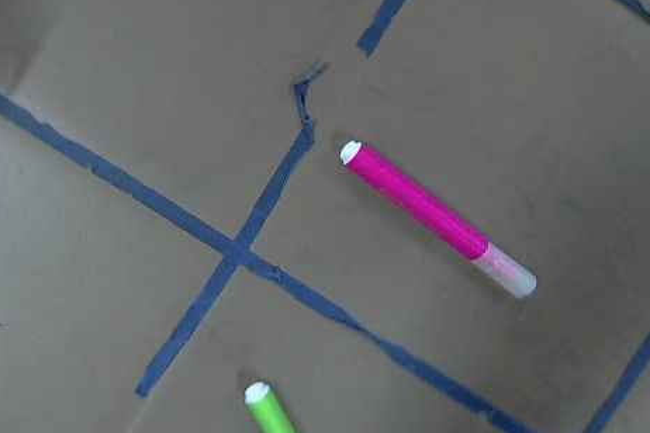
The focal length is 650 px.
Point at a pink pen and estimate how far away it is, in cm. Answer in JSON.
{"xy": [358, 156], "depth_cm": 36.3}
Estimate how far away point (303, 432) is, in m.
0.386
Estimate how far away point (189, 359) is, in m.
0.382
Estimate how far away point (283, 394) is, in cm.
38.4
